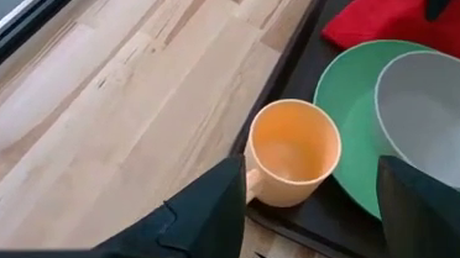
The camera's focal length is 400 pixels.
Operator: how far is the yellow cup in front of gripper along the direction its pointing
Answer in a sentence.
Robot: The approach depth from the fingertips to the yellow cup is about 30.3 cm.
Operator: The green plate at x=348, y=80 is on the left or the right of the end effector? Answer in a sentence.
Robot: The side of the gripper that the green plate is on is the right.
Operator: Looking down the gripper's axis, how far ahead of the tips is the green plate? Answer in a sentence.
Robot: Along where the gripper points, the separation between its tips and the green plate is 38.9 cm.
